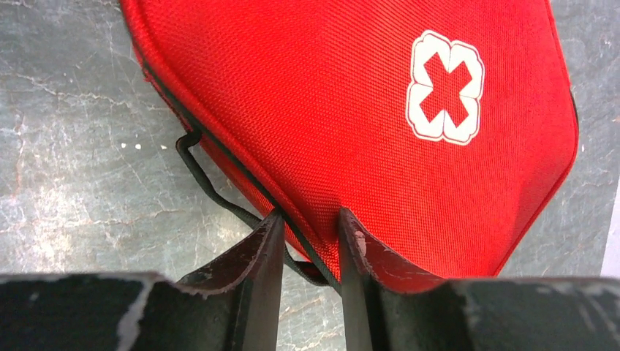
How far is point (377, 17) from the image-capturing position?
173 millimetres

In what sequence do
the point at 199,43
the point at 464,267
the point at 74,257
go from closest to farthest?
the point at 199,43
the point at 74,257
the point at 464,267

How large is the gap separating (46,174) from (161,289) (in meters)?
0.182

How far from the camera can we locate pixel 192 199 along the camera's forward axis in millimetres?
203

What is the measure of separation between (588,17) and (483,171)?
0.360 m

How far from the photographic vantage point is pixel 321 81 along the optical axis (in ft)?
0.511

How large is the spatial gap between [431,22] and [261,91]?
127 mm

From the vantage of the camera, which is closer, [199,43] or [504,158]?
[199,43]

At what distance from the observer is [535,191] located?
10.29 inches

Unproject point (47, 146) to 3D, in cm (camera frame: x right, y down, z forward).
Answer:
(-14.0, -1.6, 16.4)

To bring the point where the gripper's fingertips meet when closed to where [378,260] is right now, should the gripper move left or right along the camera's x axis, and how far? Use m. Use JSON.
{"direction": "right", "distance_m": 0.019}

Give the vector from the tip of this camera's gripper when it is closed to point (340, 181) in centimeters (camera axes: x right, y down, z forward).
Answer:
(1.5, -1.6, 0.9)

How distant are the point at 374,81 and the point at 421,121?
0.041 metres

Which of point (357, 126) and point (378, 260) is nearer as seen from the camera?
point (378, 260)

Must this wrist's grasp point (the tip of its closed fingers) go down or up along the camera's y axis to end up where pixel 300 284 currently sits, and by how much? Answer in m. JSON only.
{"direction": "down", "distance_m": 0.067}

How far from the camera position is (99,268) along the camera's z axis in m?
0.183

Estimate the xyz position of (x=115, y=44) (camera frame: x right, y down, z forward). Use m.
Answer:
(-0.110, -0.072, 0.172)

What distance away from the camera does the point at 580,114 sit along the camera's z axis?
1.412 ft

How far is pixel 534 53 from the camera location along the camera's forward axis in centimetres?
26.1

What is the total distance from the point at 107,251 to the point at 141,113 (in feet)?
0.274

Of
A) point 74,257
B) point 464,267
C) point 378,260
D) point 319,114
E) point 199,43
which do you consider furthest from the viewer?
point 464,267

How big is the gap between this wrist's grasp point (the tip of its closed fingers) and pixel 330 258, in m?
0.023

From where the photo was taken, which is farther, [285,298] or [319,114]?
[285,298]

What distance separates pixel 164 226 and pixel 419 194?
6.19 inches

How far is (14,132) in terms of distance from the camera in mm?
157

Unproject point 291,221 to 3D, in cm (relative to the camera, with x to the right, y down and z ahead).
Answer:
(-1.1, 2.1, 14.7)

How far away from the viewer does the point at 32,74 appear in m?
0.158
